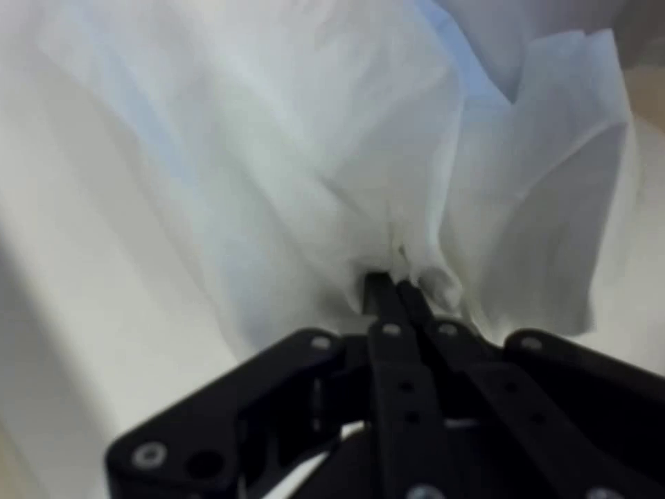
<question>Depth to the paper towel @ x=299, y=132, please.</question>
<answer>0.153 m.</answer>
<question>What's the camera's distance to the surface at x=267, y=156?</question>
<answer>0.152 m.</answer>
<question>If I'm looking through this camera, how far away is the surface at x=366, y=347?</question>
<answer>0.123 m.</answer>
